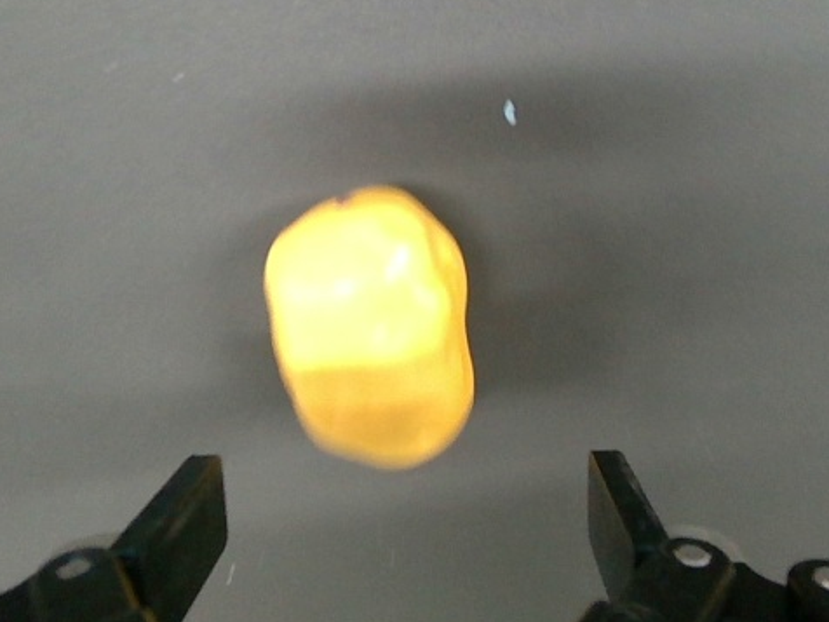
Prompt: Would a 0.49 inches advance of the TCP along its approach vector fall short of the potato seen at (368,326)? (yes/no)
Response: yes

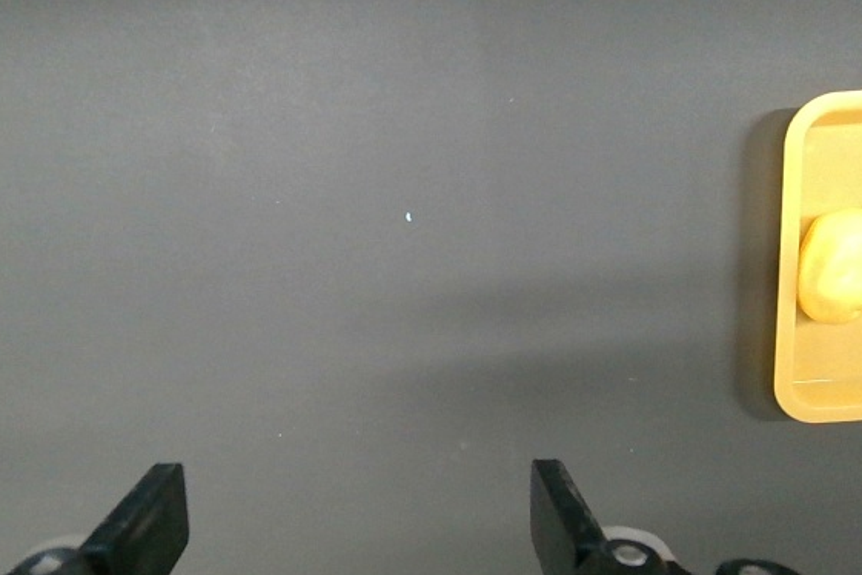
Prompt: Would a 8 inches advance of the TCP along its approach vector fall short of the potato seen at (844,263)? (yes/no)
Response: yes

